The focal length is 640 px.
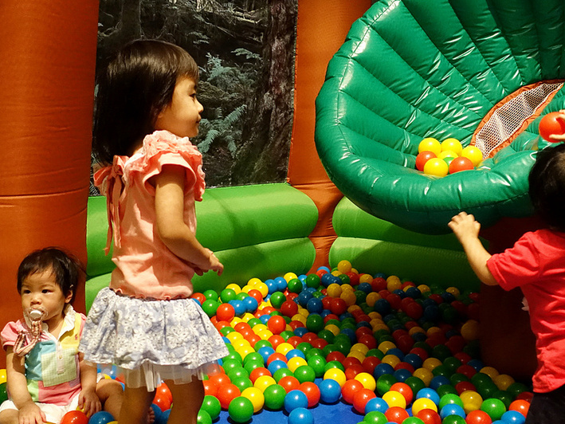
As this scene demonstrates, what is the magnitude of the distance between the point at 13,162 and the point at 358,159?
1297mm

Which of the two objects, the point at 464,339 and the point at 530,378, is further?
the point at 464,339

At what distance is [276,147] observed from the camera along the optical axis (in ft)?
14.0

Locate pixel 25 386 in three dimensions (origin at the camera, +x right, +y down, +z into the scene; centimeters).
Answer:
(-83, 57, 208)

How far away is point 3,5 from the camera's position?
7.57ft

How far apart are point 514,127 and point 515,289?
3.09 ft

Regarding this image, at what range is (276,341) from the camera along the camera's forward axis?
294 centimetres

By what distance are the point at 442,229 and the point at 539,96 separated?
1.17 m

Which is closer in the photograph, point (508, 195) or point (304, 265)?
point (508, 195)

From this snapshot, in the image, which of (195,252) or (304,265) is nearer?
(195,252)

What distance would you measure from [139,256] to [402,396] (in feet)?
3.93

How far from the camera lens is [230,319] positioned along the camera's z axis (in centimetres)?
318

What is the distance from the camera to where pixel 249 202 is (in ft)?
12.3

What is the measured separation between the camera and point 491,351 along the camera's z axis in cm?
253

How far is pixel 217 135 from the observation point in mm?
3860

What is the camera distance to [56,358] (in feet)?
6.96

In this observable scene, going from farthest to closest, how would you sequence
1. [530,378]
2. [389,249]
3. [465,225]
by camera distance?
1. [389,249]
2. [530,378]
3. [465,225]

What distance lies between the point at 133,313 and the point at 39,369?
752 millimetres

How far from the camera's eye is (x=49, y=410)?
212cm

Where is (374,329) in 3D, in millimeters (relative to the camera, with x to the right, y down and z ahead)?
(439, 558, 3043)

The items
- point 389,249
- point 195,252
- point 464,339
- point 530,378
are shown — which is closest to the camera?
point 195,252

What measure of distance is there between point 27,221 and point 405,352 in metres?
1.65

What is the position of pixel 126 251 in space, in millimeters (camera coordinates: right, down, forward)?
(-395, 100, 1626)
